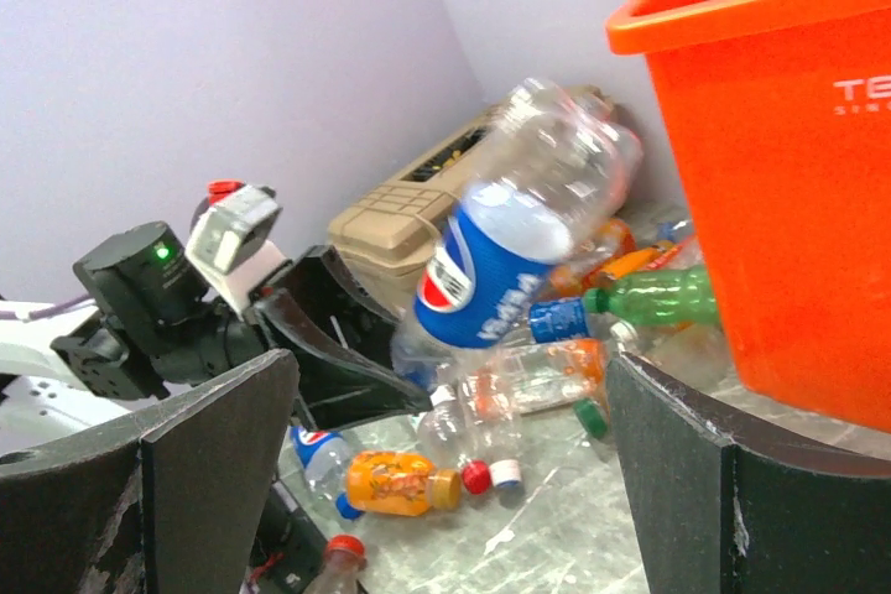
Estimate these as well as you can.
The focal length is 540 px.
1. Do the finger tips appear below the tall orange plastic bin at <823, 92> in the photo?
yes
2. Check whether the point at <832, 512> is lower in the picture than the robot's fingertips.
yes
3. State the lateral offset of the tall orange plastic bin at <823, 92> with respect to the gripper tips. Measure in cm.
20.6 cm to the right
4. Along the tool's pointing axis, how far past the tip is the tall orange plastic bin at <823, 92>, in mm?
203 mm
